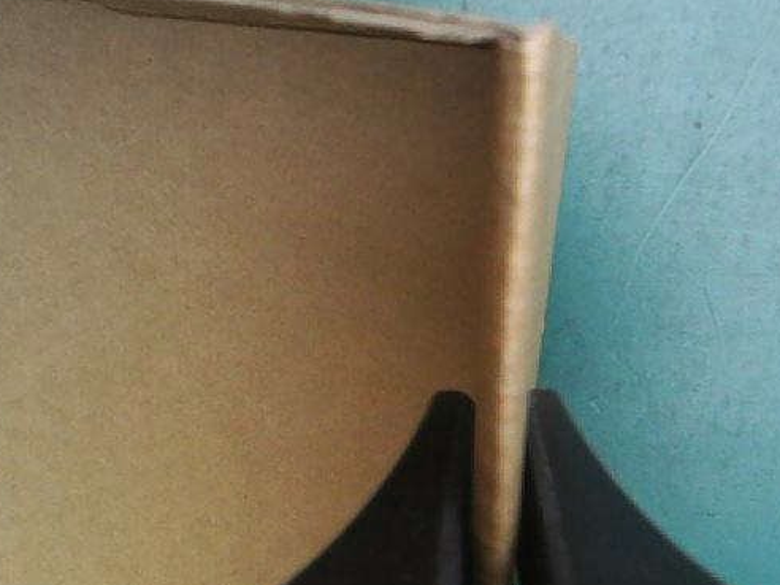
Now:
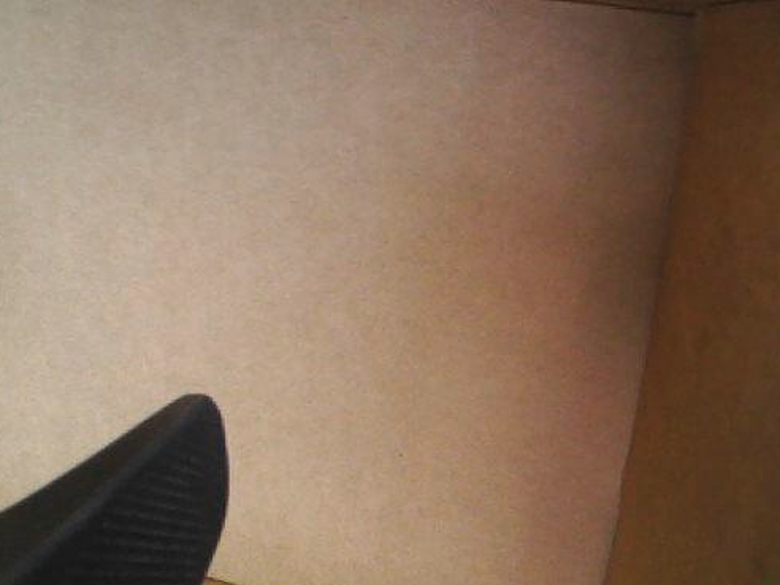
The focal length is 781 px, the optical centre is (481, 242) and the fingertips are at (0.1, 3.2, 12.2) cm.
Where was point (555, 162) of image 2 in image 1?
[371, 195]
